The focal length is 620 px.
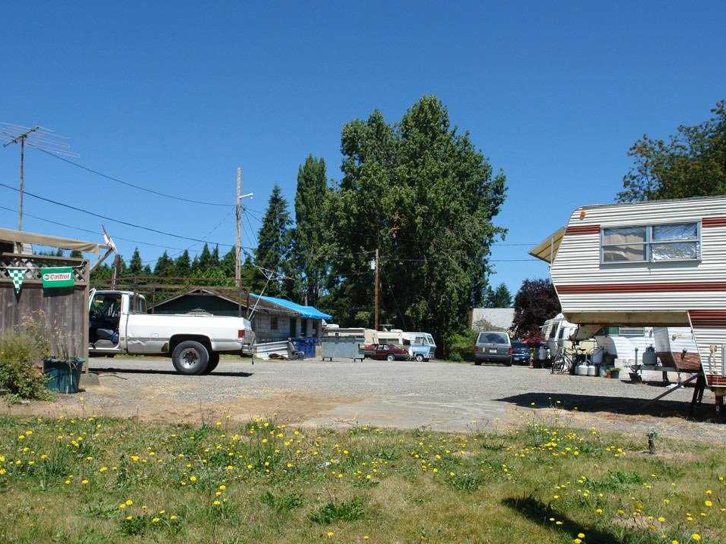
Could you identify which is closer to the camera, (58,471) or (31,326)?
(58,471)

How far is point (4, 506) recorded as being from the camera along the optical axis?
15.4 ft

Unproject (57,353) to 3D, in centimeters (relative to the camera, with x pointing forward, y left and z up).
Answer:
(1170, 573, -154)

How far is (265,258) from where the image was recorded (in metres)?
57.0

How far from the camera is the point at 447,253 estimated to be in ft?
140

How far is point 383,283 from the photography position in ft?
146

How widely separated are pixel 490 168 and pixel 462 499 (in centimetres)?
4542

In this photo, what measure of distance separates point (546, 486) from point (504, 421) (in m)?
4.22

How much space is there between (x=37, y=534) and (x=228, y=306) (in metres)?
31.0

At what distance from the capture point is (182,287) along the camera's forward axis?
26103mm

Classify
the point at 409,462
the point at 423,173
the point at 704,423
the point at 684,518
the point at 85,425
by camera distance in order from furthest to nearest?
1. the point at 423,173
2. the point at 704,423
3. the point at 85,425
4. the point at 409,462
5. the point at 684,518

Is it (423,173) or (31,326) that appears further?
(423,173)

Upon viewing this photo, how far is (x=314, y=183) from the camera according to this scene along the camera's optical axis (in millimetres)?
56406

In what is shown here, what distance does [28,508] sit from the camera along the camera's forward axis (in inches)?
184

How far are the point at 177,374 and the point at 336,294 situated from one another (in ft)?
110

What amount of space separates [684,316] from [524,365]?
23324mm

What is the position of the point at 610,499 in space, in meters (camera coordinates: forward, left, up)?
(5.21, -2.10, -1.93)

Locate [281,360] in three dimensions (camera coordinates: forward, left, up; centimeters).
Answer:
(3022, 396, -433)

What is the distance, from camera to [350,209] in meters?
42.0

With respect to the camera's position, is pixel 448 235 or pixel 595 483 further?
pixel 448 235

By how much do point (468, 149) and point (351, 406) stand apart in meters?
38.5

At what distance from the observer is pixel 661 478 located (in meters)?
5.99

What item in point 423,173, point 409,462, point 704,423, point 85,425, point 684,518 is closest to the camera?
point 684,518
